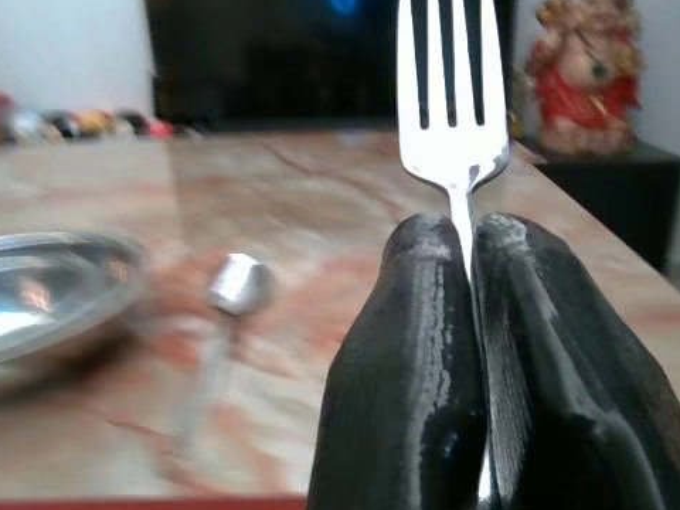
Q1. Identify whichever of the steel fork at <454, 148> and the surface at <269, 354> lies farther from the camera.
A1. Probably the surface at <269, 354>.

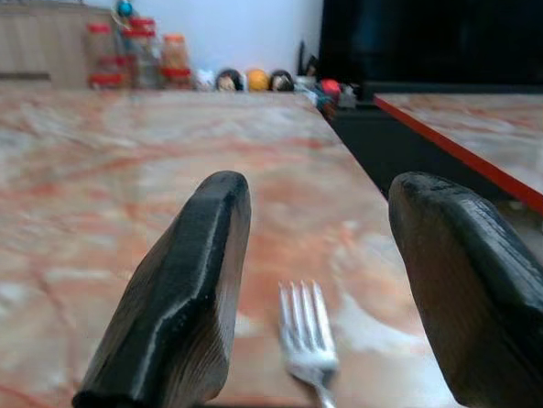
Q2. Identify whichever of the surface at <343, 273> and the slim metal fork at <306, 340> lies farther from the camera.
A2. Probably the surface at <343, 273>.

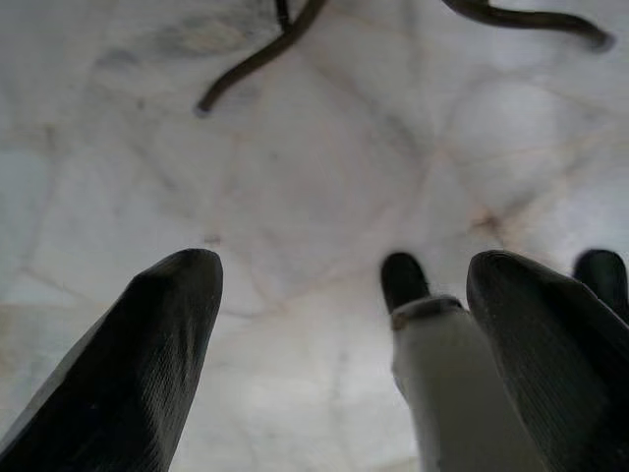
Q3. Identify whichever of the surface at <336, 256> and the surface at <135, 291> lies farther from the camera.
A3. Probably the surface at <336, 256>.

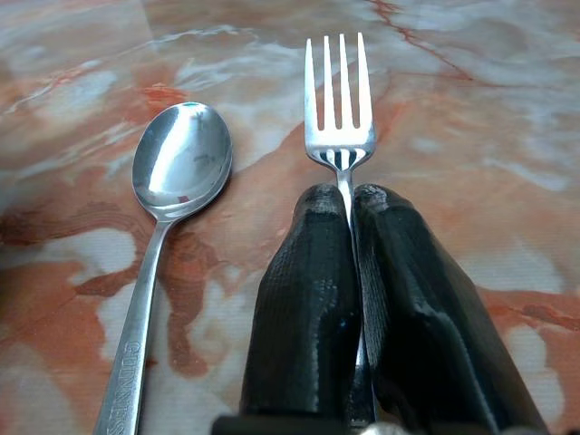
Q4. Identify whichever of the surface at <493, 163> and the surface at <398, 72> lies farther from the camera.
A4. Probably the surface at <398, 72>.

